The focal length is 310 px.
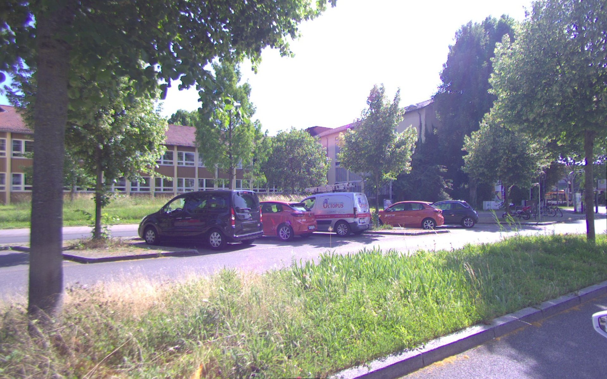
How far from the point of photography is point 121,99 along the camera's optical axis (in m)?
2.96

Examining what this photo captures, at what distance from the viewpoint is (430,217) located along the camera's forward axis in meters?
15.1

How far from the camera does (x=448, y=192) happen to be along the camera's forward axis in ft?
129

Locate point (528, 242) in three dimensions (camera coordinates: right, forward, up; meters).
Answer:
(5.51, 7.68, -1.20)

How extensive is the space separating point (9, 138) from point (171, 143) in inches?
646

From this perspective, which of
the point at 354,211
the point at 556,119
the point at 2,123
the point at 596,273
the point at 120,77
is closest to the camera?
the point at 120,77

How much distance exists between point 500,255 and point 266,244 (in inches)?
245

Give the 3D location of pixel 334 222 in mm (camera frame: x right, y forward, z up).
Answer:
(1144, 12577, -1194)

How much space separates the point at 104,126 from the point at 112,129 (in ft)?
0.64

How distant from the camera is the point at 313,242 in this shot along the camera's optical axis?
10.1 m

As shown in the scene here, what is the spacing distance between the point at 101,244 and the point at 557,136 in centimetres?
1399

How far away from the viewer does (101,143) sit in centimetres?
921

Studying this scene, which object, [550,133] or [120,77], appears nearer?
[120,77]

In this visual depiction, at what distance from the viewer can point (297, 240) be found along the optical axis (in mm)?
10638

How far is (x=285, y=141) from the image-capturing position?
35.5 m

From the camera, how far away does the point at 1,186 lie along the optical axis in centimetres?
3712

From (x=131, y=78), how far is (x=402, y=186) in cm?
3453

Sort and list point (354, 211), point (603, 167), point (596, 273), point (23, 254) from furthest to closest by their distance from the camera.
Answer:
1. point (603, 167)
2. point (354, 211)
3. point (23, 254)
4. point (596, 273)

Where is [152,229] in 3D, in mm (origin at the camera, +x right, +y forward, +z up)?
(-5023, 10170, -1187)

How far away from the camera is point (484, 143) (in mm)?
19804

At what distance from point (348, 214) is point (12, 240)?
11.5m

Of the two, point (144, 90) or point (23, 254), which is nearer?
point (144, 90)

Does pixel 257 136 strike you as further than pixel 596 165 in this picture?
No
